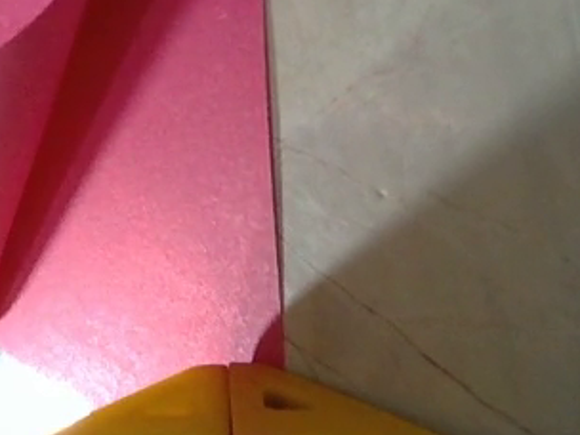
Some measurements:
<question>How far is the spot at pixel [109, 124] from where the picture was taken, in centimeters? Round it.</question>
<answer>About 9 centimeters from the camera.</answer>
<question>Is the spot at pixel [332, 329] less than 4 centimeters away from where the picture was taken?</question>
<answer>No.</answer>
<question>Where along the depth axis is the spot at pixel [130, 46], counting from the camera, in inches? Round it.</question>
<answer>3 inches or so.</answer>
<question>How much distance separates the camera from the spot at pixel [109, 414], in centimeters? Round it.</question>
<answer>I'd estimate 8 centimeters.</answer>
